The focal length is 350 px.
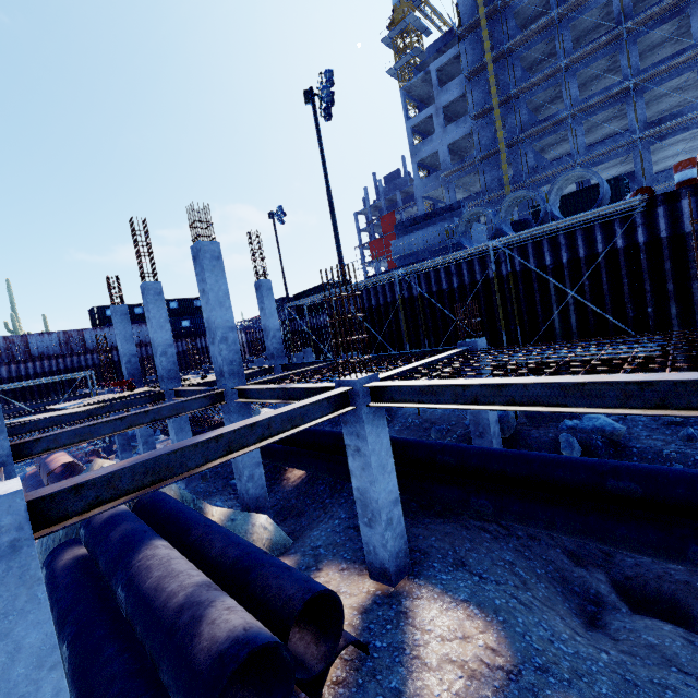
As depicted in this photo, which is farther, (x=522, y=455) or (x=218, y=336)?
(x=218, y=336)

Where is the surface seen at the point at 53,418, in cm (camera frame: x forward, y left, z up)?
(1107, 936, -220)

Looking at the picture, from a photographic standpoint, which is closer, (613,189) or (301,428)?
(301,428)

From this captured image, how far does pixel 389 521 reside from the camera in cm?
649

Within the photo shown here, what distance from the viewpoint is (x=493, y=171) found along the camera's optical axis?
115 ft

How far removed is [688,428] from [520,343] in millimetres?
5157

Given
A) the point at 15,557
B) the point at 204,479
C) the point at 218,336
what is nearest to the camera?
the point at 15,557

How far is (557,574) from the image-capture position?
23.9ft

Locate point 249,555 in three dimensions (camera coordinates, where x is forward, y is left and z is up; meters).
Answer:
(5.48, 1.57, -3.24)

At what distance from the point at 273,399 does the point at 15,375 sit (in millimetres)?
31780

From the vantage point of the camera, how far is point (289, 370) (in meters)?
16.5

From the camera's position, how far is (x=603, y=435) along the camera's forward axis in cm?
998

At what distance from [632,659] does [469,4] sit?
48651 mm

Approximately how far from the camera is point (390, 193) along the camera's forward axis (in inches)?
3002

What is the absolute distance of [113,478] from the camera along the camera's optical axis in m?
3.78

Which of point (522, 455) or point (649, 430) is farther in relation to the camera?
point (649, 430)

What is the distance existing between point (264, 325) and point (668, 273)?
49.3ft

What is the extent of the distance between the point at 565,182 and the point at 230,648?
1540 centimetres

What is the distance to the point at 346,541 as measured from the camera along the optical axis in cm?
836

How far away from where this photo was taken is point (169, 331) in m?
13.5

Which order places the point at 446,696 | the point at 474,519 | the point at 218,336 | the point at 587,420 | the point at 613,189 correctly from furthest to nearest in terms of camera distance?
the point at 613,189
the point at 587,420
the point at 218,336
the point at 474,519
the point at 446,696

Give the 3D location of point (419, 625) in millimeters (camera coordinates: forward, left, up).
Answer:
(5402, -1089, -4280)

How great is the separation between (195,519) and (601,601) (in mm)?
8083
